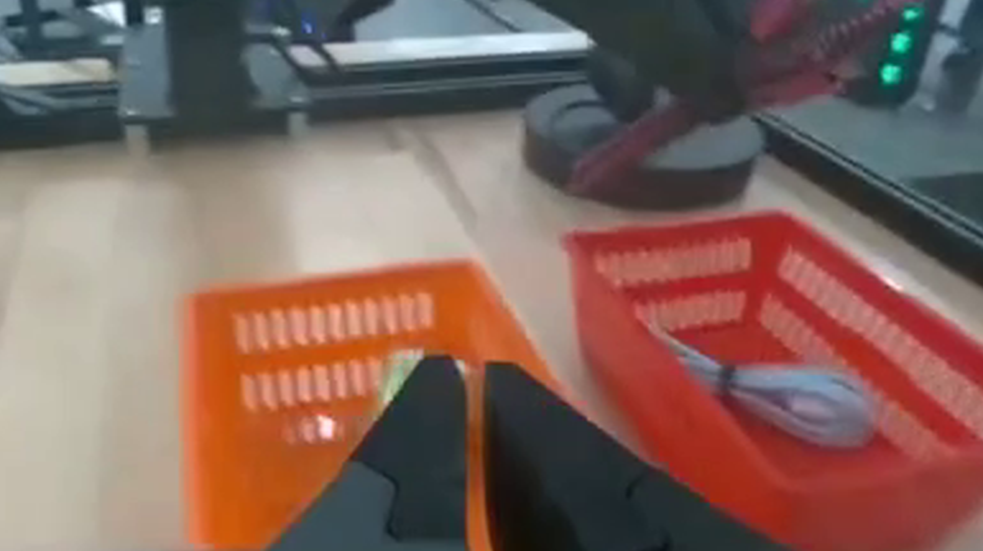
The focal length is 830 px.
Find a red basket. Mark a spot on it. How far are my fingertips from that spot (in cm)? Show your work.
Where the fingertips would meet: at (503, 406), depth ≈ 10.9 cm
Red basket: at (749, 289), depth ≈ 38.2 cm
Ahead = object depth - fingertip depth = 38.2 - 10.9 = 27.3 cm
Right of the fingertips ≈ 14.0 cm
Down from the fingertips ≈ -0.7 cm
Distance = √(ahead² + right² + down²) = √(27.3² + 14.0² + (-0.7)²) = 30.7 cm
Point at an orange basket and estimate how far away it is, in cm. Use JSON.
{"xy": [289, 343], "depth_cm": 31.5}
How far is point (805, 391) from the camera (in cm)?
31.8
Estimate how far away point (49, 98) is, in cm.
55.3
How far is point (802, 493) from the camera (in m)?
0.231
